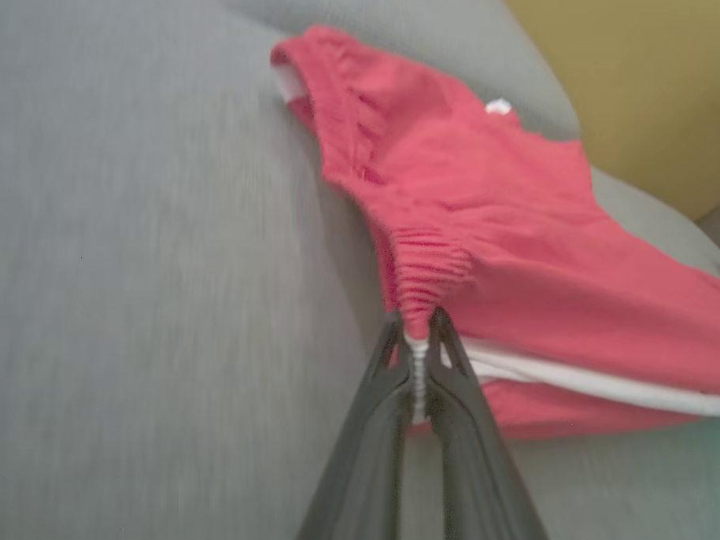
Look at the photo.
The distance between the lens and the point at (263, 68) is 22.3 cm.
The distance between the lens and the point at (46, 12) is 18.4 cm.
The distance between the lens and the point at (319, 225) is 16.4 cm.
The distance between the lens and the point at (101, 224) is 13.0 cm.
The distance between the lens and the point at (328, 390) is 12.5 cm.
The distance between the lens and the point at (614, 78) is 64.3 cm.
